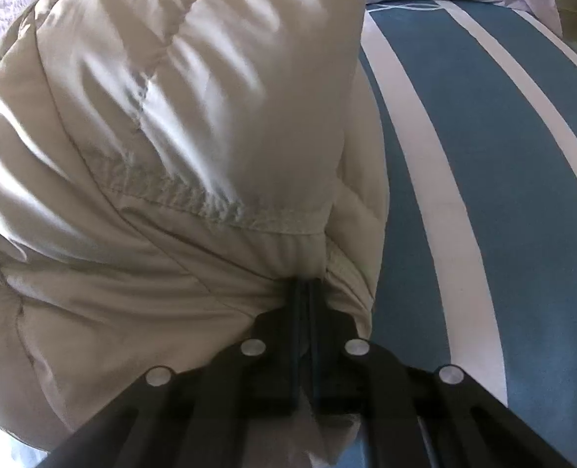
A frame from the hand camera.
- distance from camera to the point at (242, 230) (meters): 0.104
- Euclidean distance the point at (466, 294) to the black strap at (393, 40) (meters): not visible
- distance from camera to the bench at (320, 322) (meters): not found
- the point at (493, 333) z-depth (meters): 0.127
- Distance (the point at (280, 394), the jacket at (156, 140)) (meters): 0.083
